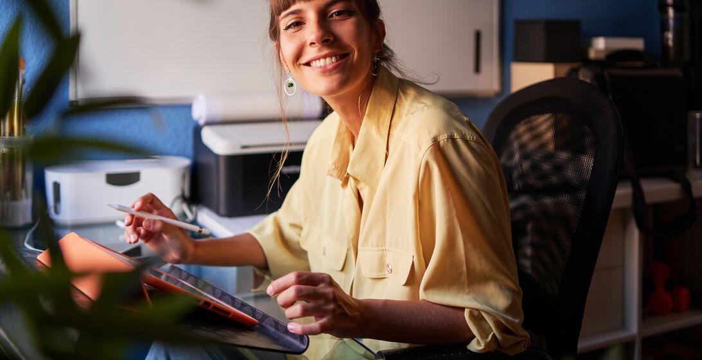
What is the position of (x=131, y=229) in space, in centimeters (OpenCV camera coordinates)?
(-38, 8, 124)

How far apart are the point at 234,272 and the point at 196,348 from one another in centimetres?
110

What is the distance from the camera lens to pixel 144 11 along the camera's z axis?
1.87 meters

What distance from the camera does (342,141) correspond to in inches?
50.6

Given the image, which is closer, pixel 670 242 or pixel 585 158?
pixel 585 158

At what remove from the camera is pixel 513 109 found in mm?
1321

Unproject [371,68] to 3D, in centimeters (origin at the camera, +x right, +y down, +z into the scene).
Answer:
(4, -19, 123)

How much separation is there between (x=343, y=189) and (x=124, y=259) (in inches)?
18.3

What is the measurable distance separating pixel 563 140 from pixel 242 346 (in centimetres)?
68

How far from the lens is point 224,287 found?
1.22 metres

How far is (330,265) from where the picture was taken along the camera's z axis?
51.1 inches

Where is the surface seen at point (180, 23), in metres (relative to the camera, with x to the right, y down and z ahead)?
(-0.45, -0.42, 1.93)

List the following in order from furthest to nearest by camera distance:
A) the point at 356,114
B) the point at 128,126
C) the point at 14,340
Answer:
the point at 128,126 > the point at 356,114 > the point at 14,340

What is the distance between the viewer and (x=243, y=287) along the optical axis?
123 cm

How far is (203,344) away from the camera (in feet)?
0.76

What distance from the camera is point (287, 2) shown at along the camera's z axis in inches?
47.9

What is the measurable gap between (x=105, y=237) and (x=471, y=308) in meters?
0.96

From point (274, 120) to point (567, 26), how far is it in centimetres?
103

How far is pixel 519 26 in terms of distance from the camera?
2.40 meters

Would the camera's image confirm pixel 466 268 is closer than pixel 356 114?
Yes

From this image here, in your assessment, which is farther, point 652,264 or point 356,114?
point 652,264

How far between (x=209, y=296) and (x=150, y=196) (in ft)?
1.23

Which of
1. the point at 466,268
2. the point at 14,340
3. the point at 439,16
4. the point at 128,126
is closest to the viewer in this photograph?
the point at 14,340
